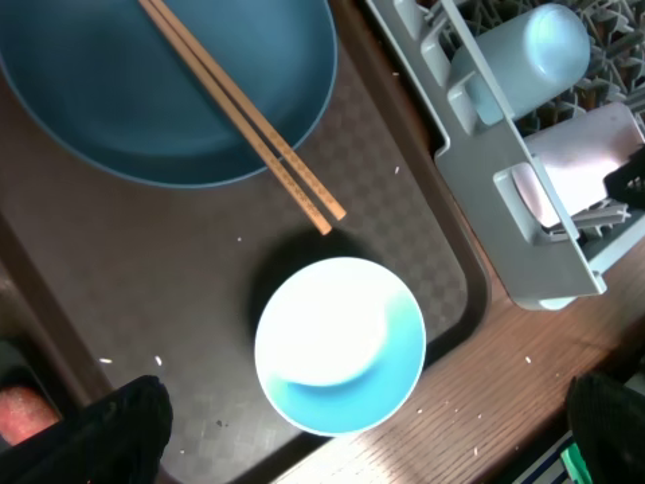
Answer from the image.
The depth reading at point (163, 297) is 12.6 inches.
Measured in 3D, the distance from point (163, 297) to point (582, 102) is 16.6 inches.
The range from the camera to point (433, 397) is 14.3 inches.
